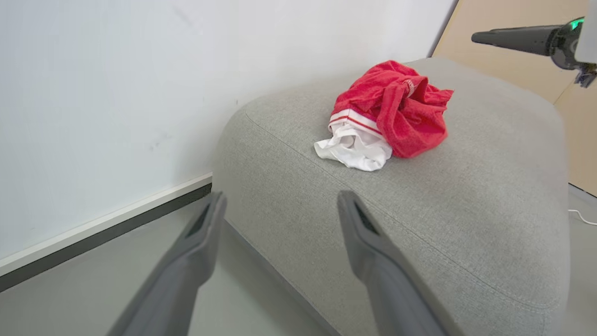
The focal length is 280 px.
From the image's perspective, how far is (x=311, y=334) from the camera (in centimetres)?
52.4

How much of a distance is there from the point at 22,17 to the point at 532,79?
61.49 inches

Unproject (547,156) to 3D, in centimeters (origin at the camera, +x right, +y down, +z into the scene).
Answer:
(45.6, -2.1, 52.6)

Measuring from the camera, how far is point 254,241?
1.666 feet

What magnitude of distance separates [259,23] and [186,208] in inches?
18.61

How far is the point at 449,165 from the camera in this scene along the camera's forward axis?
0.416m

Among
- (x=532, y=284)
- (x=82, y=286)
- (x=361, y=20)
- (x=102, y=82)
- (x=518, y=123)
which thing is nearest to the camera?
(x=532, y=284)

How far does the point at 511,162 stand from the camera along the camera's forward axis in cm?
45.9

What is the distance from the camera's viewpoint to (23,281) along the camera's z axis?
17.65 inches

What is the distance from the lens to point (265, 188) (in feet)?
1.442

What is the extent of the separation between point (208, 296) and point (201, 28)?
513 millimetres

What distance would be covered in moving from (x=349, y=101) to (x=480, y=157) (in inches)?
9.17

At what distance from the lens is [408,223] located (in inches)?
13.76

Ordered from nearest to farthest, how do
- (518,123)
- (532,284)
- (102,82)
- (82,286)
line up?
(532,284) < (102,82) < (82,286) < (518,123)

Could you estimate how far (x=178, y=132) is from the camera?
1.856 feet

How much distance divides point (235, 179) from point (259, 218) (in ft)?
0.269

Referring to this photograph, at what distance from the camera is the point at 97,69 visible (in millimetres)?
387

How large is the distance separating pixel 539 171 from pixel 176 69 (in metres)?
0.648

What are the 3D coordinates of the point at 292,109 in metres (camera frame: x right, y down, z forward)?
(-0.012, -0.100, 0.476)

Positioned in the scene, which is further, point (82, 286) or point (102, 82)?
point (82, 286)

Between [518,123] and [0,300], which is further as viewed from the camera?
[518,123]

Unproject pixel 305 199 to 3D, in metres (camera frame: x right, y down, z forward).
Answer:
(0.009, 0.046, 0.402)
